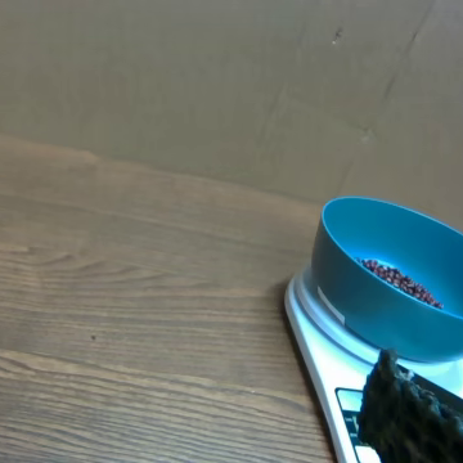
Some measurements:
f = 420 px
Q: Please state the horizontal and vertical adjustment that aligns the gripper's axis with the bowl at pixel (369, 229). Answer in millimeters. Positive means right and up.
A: [196, -107]
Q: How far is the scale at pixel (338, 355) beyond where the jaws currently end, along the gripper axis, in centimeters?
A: 18.1
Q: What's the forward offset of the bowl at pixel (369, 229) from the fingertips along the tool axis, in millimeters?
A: 303
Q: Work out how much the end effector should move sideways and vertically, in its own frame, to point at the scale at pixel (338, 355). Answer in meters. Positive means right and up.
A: [0.131, -0.159]
